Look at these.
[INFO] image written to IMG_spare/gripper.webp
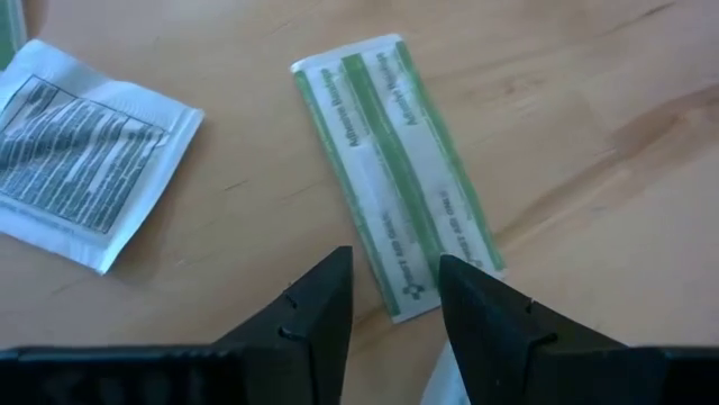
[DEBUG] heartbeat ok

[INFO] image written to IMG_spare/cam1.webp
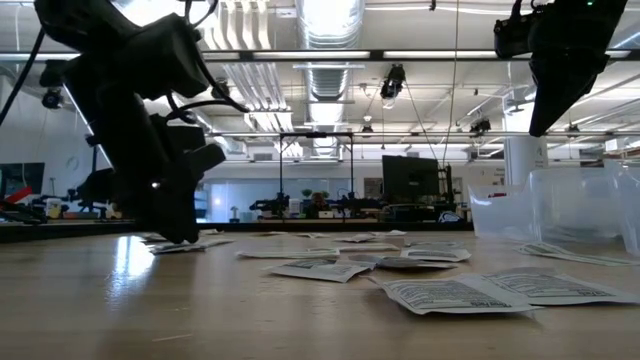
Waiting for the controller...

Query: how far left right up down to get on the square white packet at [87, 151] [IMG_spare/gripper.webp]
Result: left by 3.6 in and up by 1.3 in
